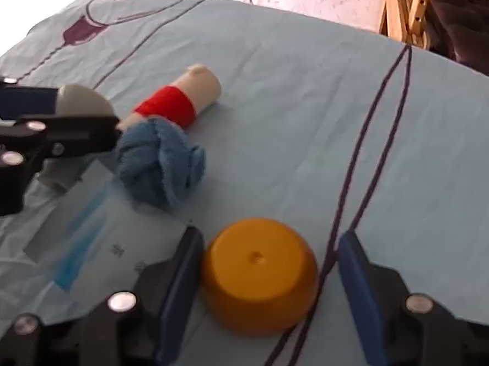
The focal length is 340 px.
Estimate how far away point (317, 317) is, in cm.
11.0
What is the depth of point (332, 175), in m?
0.15
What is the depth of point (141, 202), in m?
0.13
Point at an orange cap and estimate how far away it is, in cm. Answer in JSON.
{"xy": [259, 267], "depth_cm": 10.0}
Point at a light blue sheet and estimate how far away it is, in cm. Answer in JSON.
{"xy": [483, 210], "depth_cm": 13.4}
